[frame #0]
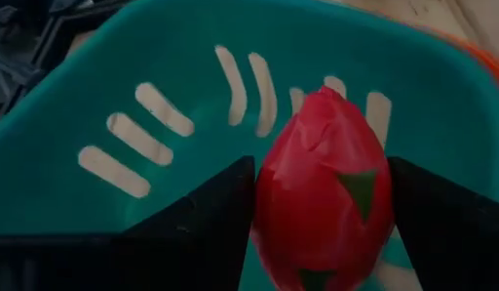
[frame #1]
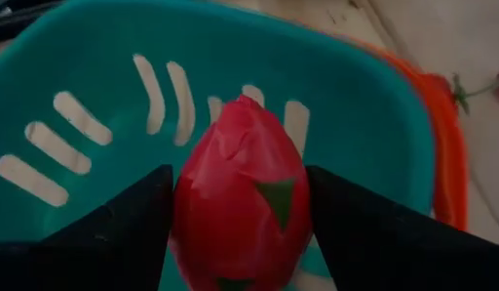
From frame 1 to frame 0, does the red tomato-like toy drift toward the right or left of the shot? right
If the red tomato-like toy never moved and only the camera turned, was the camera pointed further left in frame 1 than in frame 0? no
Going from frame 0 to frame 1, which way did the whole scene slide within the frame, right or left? left
